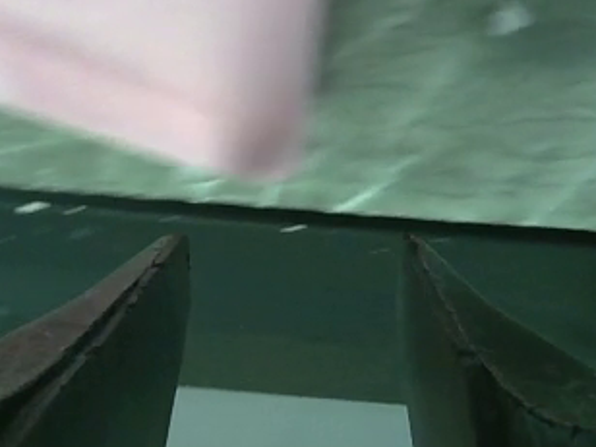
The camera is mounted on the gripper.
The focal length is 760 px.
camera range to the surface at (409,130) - 18.9 cm
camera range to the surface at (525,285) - 23.8 cm
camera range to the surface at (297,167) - 20.6 cm
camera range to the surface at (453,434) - 8.8 cm
